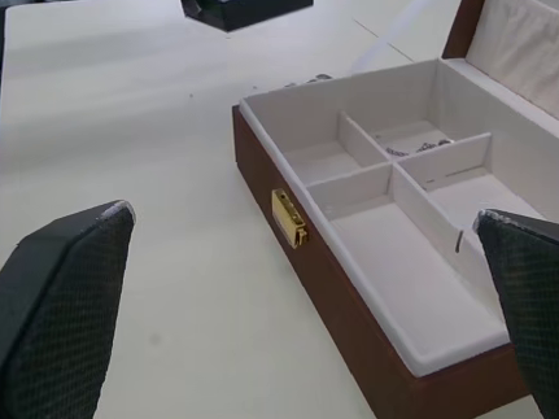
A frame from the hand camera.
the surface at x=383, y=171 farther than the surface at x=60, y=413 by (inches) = 10.1
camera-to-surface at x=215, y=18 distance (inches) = 12.2
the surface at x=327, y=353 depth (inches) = 10.1
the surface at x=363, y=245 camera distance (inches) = 11.9
